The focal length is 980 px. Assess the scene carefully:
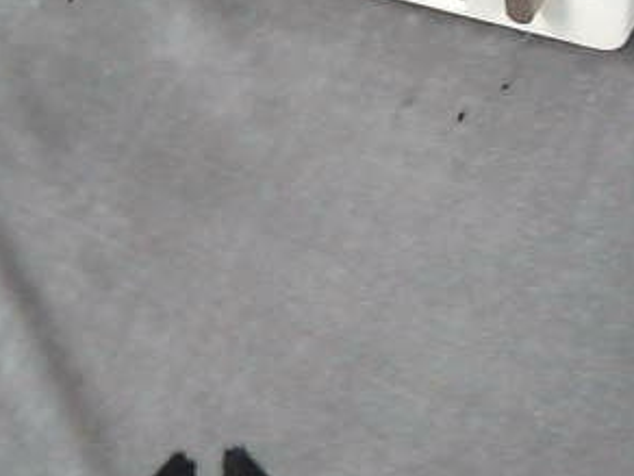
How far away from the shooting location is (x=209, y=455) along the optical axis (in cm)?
39.5

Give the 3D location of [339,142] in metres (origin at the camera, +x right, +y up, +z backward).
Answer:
(0.010, 0.043, -0.440)

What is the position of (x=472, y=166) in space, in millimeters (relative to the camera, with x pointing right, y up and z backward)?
(65, 30, -423)

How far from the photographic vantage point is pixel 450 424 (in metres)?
0.382

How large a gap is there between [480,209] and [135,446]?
6.84 inches

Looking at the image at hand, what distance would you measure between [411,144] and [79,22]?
190 millimetres

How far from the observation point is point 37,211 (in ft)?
1.499

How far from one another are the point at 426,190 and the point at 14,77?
223 millimetres

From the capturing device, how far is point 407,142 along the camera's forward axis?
433mm

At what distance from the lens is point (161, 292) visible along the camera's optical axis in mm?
428

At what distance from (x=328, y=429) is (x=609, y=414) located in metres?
0.103

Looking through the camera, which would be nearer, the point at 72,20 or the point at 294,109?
the point at 294,109

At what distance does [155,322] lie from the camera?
0.423 metres

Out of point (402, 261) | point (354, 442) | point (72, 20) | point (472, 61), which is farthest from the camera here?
point (72, 20)

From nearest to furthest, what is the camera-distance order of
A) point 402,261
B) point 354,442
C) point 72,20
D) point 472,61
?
point 354,442 < point 402,261 < point 472,61 < point 72,20

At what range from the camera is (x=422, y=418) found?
38.5 cm

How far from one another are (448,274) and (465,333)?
0.026 metres

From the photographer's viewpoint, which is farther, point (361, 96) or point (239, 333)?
point (361, 96)

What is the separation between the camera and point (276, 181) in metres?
0.438

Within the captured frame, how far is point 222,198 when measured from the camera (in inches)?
17.32

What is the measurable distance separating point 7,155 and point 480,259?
0.770ft

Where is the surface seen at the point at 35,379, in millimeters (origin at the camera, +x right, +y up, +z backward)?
(-124, -63, -423)
